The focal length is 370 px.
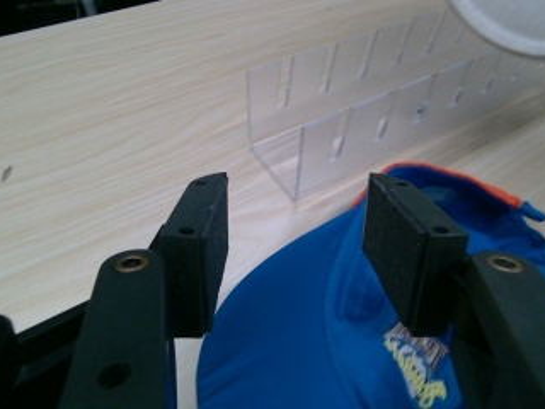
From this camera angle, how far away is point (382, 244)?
0.099 m

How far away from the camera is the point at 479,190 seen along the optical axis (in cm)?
21.5

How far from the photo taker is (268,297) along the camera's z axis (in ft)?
0.579

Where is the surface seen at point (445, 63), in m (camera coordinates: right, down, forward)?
(0.176, -0.143, 0.373)

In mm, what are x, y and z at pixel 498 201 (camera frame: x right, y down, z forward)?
(133, -1, 216)

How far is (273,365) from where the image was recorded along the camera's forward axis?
0.174 m

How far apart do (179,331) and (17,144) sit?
0.290 m

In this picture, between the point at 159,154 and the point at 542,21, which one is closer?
the point at 542,21

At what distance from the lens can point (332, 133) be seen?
22.8 centimetres

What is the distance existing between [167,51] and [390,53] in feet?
0.729

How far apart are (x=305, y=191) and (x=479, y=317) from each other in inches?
7.79

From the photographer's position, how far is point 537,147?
0.999 ft

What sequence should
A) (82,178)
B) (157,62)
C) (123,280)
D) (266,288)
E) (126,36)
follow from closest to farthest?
(123,280)
(266,288)
(82,178)
(157,62)
(126,36)

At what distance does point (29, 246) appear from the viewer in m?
0.238

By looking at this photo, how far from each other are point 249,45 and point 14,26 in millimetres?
1614

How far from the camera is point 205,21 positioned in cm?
42.5

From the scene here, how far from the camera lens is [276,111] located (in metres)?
0.281

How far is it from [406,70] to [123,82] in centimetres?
26.6

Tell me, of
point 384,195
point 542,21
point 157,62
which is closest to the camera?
point 384,195

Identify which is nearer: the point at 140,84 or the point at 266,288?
the point at 266,288

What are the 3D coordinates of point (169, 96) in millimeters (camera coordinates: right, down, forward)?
(-93, -98, 336)

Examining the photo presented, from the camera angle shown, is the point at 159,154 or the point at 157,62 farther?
the point at 157,62

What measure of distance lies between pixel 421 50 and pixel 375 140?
0.140 m
